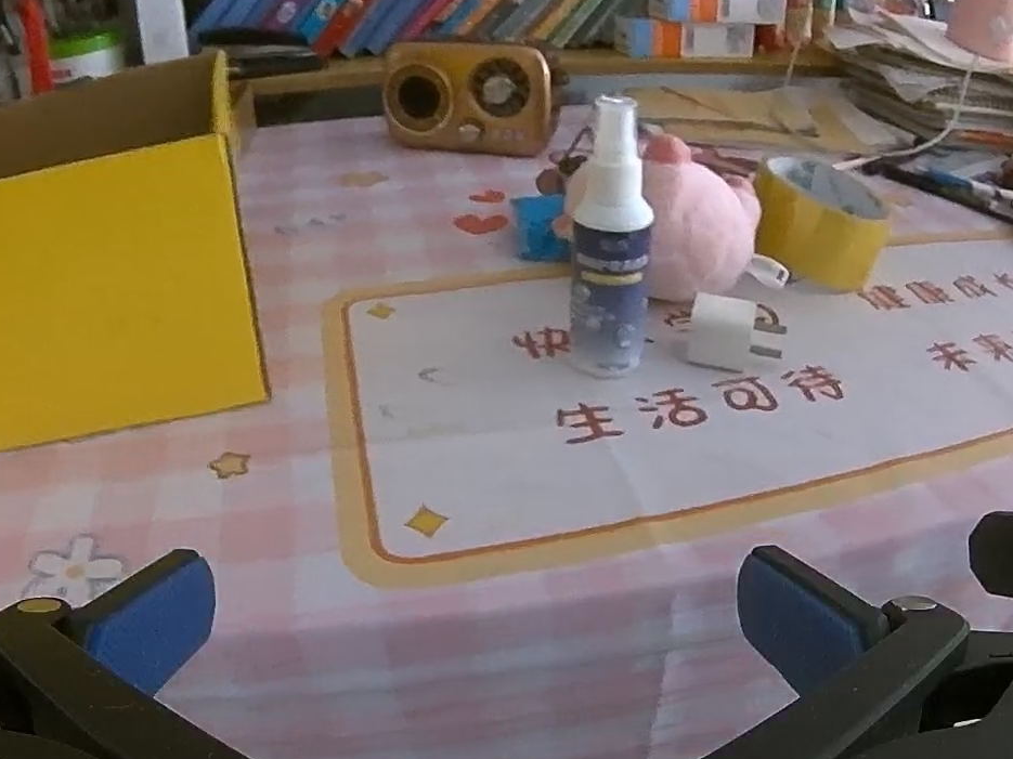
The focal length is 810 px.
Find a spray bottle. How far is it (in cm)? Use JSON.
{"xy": [611, 220], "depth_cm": 31.1}
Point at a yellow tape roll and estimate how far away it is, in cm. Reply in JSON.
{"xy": [821, 220], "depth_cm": 39.5}
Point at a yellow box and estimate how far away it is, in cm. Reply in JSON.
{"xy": [21, 274], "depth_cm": 26.6}
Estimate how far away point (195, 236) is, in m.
0.286
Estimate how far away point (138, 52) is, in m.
0.782
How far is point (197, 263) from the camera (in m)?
0.291
